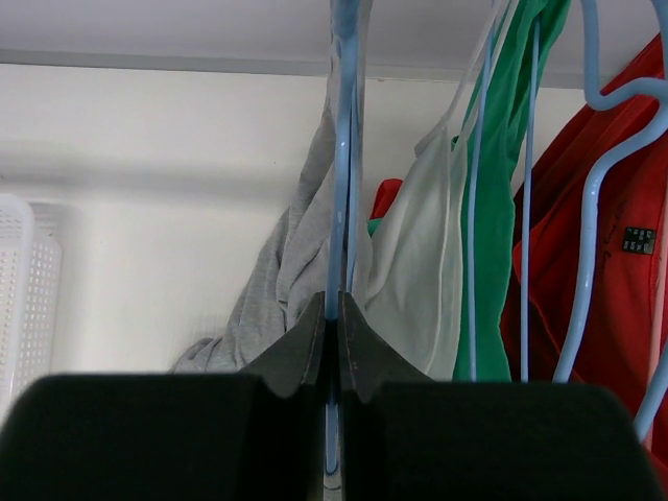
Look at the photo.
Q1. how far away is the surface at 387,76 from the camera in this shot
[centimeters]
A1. 57.8 centimeters.

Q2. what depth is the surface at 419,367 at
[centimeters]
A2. 28.9 centimeters.

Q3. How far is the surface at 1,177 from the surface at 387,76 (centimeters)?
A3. 56.7 centimeters.

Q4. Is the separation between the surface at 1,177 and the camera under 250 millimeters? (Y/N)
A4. N.

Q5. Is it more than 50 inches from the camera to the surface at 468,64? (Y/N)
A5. N.

